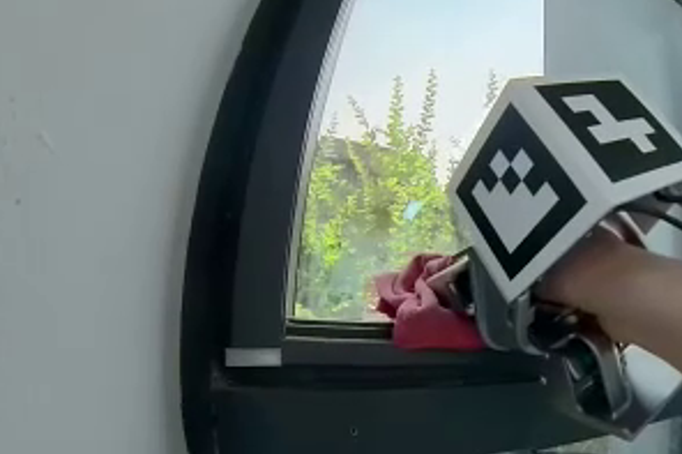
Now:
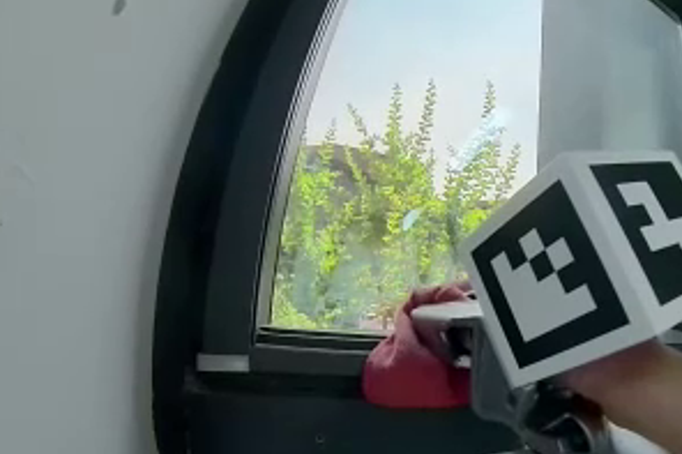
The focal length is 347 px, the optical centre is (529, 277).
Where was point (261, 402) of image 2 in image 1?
[289, 396]
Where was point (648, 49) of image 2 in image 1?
[655, 35]
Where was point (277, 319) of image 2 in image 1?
[294, 312]
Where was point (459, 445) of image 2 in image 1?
[492, 433]
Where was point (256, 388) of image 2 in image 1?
[286, 382]
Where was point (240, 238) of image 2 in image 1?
[266, 226]
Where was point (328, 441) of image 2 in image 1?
[360, 433]
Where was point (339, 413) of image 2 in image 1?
[372, 404]
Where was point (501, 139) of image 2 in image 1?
hidden
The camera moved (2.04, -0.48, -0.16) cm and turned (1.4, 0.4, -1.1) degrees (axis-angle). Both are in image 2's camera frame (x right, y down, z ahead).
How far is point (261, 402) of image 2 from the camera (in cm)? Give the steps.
In image 1: (289, 396)
Lens distortion: too large to triangulate
Estimated depth ≈ 17.8 cm
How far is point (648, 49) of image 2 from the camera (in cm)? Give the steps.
In image 1: (655, 35)
Lens distortion: too large to triangulate
Estimated depth ≈ 63.1 cm
